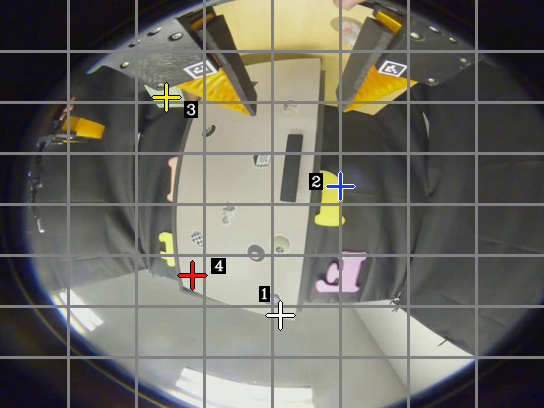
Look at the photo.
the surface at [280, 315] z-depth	18.6 inches
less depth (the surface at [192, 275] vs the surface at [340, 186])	the surface at [192, 275]
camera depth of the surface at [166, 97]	24.0 inches
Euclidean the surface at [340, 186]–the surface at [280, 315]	28.9 inches
